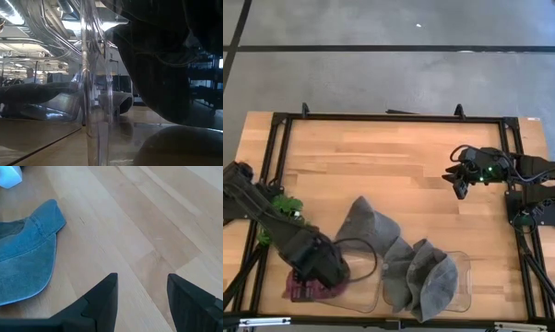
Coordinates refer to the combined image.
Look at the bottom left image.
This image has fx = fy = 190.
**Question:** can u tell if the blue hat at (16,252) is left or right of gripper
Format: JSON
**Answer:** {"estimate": "left"}

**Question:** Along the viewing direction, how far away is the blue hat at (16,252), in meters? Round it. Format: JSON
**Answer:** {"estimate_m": 0.31}

